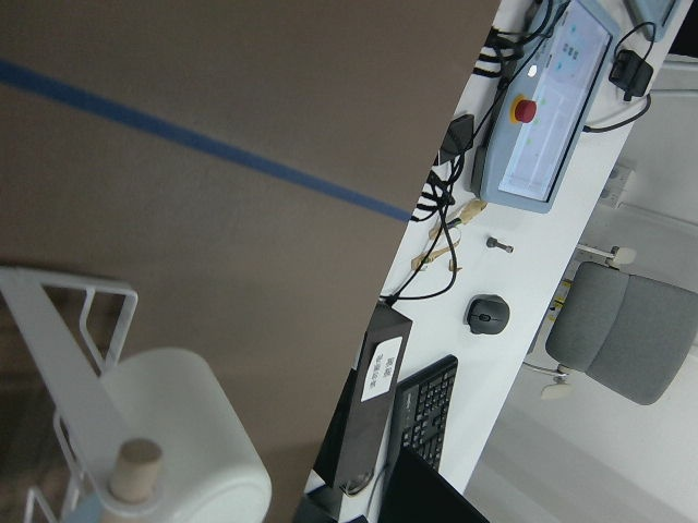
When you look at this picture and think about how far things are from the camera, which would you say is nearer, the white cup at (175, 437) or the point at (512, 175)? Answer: the white cup at (175, 437)
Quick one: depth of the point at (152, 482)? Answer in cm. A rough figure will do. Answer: 16 cm
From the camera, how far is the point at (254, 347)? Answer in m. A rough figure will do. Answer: 0.41 m
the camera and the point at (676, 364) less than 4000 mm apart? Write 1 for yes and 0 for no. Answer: 1
